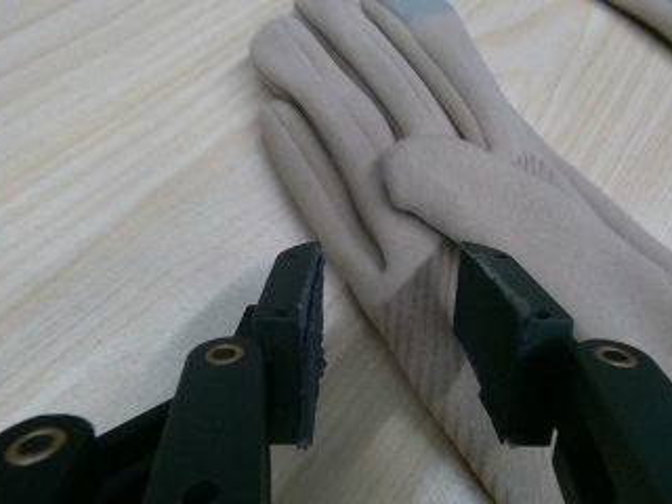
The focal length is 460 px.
### Pick the nearer of the point at (303, 370) and the point at (607, 206).
A) the point at (303, 370)
B) the point at (607, 206)
A

### Pick the nearer of the point at (137, 101) and the point at (414, 250).
A) the point at (137, 101)
B) the point at (414, 250)
B

### Depth estimate for the point at (565, 192), please.
A) 20.9cm
B) 34.9cm
C) 12.5cm
D) 7.5cm
C

### What's the depth to the point at (389, 408)?
A) 11.5cm
B) 21.4cm
C) 3.3cm
D) 6.1cm
A

### So is the point at (416, 91) further from the camera than 10cm, would you say?
A) No
B) Yes
B

### How distant is the point at (303, 370) from the point at (389, 408)?
A) 9.4cm
B) 4.9cm
B

